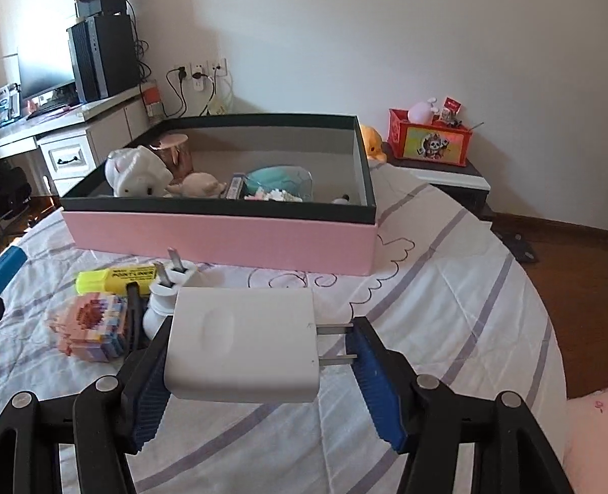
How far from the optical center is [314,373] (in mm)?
91

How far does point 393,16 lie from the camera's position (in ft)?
3.350

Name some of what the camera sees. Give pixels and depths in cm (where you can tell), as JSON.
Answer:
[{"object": "yellow highlighter", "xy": [119, 278]}, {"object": "striped white quilt", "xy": [422, 302], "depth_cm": 21.2}, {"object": "pink box", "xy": [220, 237], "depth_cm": 22.8}, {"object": "red box", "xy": [429, 143], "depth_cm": 115.8}, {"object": "white charger block", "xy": [243, 343], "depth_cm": 9.5}, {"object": "white plug adapter", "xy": [164, 297], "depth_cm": 15.3}]

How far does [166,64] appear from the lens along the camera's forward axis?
118.4 cm

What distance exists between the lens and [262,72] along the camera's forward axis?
121.6cm

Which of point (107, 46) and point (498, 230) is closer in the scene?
point (107, 46)

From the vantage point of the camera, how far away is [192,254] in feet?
0.799

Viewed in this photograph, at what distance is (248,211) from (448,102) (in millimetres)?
1380

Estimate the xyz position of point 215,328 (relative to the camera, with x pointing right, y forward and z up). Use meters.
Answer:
(-0.029, 0.097, -0.027)

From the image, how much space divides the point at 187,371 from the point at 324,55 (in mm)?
1379

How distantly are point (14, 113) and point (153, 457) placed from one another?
2.311m

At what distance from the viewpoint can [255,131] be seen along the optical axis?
408 millimetres

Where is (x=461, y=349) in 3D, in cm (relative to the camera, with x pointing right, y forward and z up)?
(10.5, 17.8, -6.6)

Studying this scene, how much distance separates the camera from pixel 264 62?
1.187m

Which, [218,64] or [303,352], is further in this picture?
[218,64]

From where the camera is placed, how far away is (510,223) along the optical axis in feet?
5.096

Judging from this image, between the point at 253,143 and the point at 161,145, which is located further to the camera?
the point at 253,143

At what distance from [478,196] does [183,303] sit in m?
1.261
